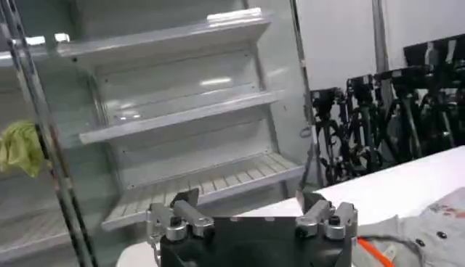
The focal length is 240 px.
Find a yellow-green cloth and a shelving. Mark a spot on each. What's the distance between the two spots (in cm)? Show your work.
Yellow-green cloth: at (20, 146), depth: about 84.2 cm
Shelving: at (167, 116), depth: about 97.6 cm
Offset across the image: about 49.9 cm
Depth offset = 97.6 - 84.2 = 13.4 cm
Straight-line distance = sqrt(offset across the image^2 + depth offset^2) = sqrt(49.9^2 + 13.4^2) = 51.7 cm
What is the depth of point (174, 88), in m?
1.348
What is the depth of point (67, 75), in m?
0.984
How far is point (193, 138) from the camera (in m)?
1.373
